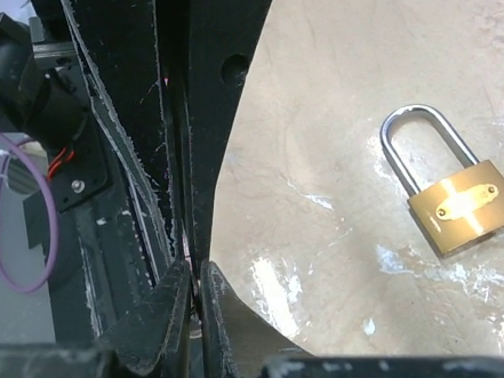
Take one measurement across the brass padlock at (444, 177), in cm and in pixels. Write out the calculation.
Actual span ≈ 5.6 cm
Edge pixels: (409, 205), (473, 155)
Span in pixels = √((473 - 409)² + (205 - 155)²) = 81 px
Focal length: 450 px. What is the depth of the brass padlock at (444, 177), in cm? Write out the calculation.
Depth = focal length × actual span / span in pixels = 450 × 5.6 / 81 = 31.1 cm
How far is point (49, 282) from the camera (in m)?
0.45
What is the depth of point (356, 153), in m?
0.35
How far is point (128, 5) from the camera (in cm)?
9.8
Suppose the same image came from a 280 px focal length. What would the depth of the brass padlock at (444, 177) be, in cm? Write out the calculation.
Depth = focal length × actual span / span in pixels = 280 × 5.6 / 81 = 19.4 cm
